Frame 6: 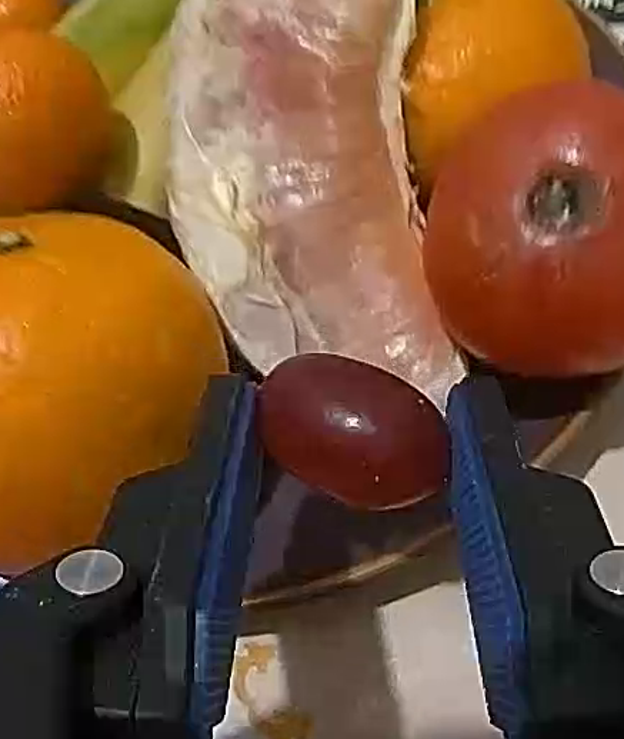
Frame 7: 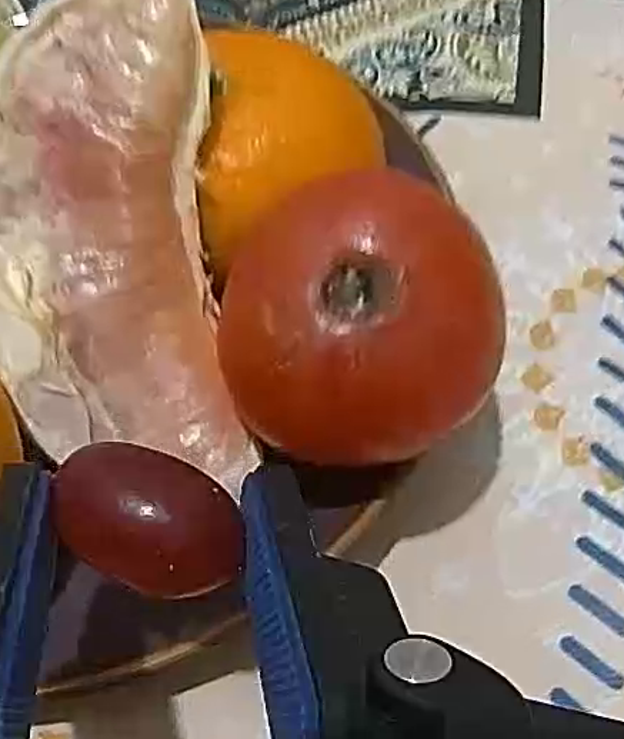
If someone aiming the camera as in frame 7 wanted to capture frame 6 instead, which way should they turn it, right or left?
Left
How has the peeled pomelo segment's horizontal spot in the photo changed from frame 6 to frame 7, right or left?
Left
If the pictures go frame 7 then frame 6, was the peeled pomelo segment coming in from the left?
Yes
